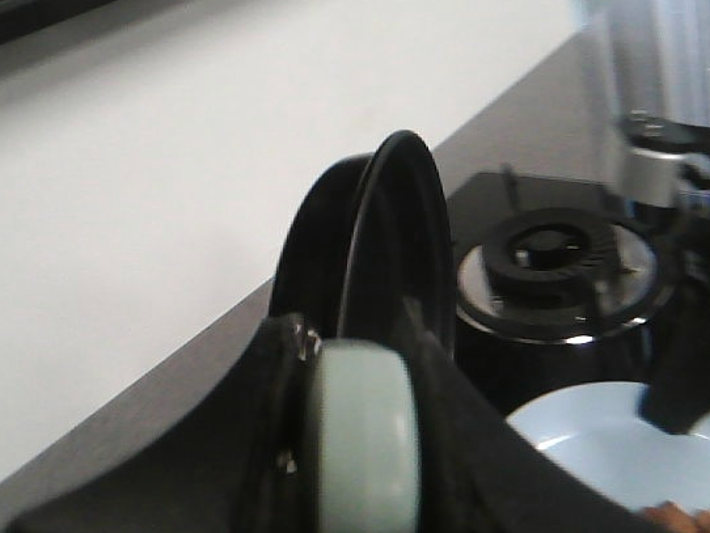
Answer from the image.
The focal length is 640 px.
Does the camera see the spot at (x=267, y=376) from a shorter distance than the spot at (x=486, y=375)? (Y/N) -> Y.
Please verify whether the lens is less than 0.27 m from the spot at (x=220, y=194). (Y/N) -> N.
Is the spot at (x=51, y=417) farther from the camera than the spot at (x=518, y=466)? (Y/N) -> Y.
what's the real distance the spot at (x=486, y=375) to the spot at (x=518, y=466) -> Around 0.417 m.
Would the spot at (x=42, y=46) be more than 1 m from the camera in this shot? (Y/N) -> N.
